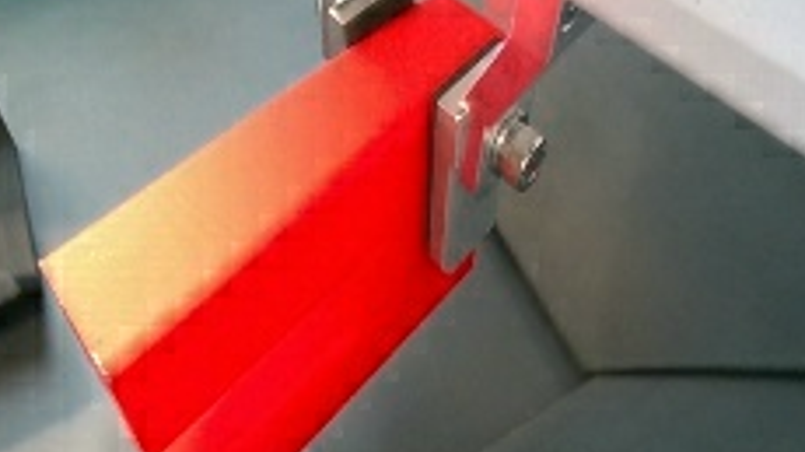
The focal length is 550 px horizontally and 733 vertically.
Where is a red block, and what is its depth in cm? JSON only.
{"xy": [229, 310], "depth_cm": 10.5}
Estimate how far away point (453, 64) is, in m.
0.132
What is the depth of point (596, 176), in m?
0.244
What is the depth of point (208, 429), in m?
0.121
